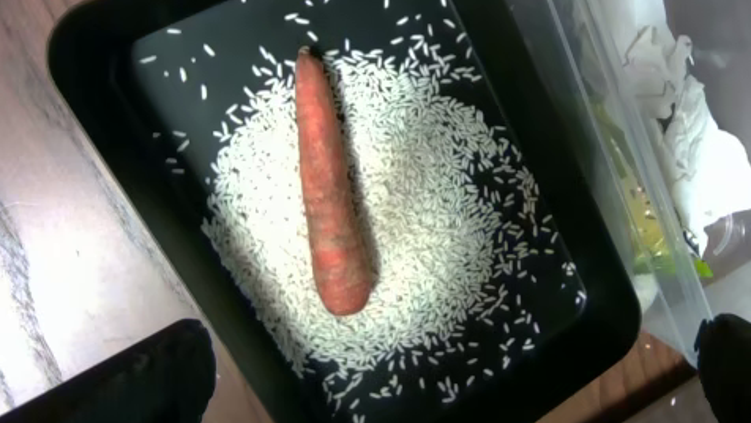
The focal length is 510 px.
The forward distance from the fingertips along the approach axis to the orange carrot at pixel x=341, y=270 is 13.0 centimeters.
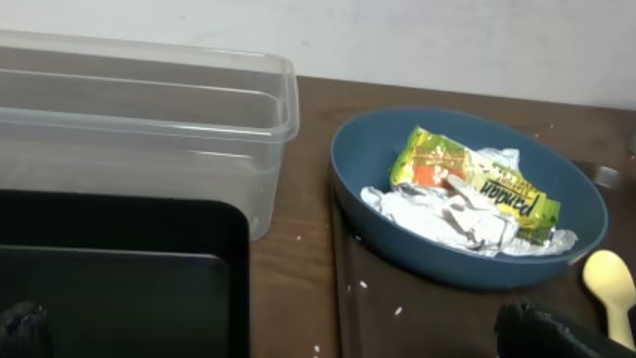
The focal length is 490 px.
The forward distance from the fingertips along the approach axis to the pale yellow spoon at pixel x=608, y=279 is 19.1 centimeters.
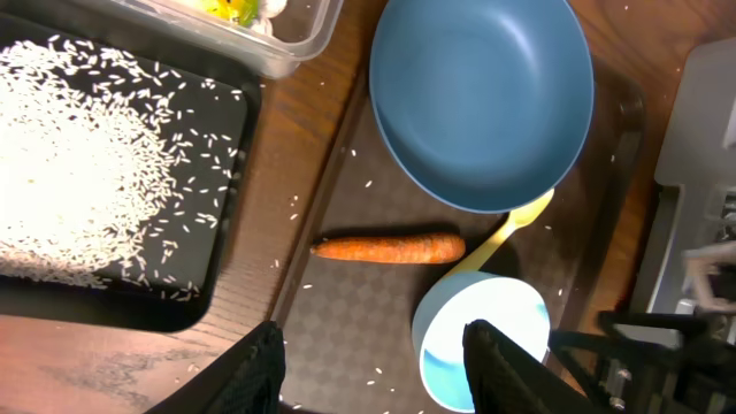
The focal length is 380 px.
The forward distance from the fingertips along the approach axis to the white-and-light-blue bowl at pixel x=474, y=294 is 19.1 centimeters.
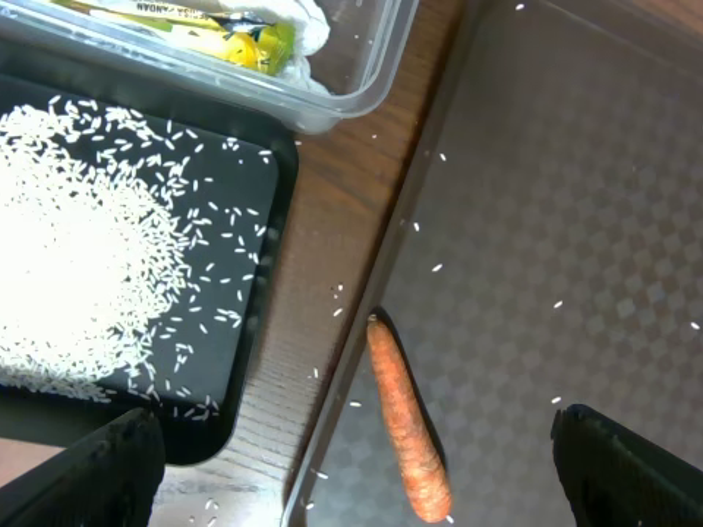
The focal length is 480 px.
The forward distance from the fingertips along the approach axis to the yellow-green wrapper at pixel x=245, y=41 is 20.3 centimeters.
